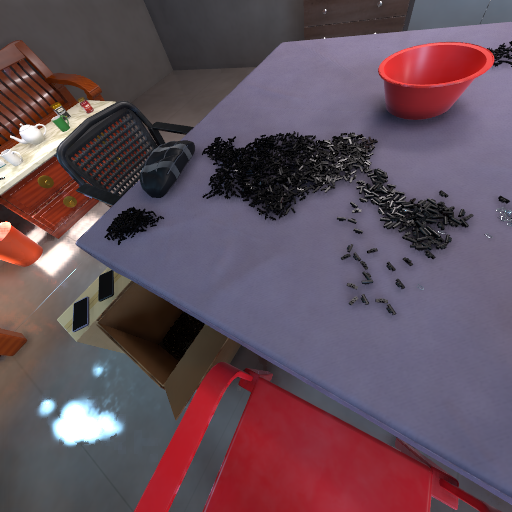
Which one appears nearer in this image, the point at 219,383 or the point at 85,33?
the point at 219,383

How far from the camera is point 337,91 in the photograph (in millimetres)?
890

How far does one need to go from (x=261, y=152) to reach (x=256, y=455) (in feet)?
2.944

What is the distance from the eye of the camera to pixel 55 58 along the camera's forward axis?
8.642ft

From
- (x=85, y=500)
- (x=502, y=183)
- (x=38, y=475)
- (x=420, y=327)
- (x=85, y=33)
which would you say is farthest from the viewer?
(x=85, y=33)

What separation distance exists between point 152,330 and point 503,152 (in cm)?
147.1

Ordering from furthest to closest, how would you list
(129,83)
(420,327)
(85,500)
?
(129,83)
(85,500)
(420,327)

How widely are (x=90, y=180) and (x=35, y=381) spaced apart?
3.973 ft

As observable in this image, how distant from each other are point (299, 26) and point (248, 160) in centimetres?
299.2

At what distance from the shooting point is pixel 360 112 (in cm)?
78.2

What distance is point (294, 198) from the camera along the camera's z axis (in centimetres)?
61.8

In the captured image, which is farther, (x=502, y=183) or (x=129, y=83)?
(x=129, y=83)

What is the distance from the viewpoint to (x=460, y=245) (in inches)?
18.17

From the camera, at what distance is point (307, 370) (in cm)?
40.0

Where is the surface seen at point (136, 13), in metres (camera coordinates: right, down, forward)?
(-1.678, -3.406, 3.159)

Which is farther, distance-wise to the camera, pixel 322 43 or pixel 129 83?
pixel 129 83

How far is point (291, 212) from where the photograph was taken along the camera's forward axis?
0.605 m

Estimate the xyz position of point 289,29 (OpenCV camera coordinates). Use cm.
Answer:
(39.3, -265.7, 263.9)

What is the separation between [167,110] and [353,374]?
11.941 ft

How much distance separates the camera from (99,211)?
6.853 feet

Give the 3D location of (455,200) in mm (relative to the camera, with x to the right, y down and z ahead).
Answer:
(461, -128, 519)

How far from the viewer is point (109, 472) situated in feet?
3.284

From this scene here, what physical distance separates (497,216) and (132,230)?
91.1 centimetres
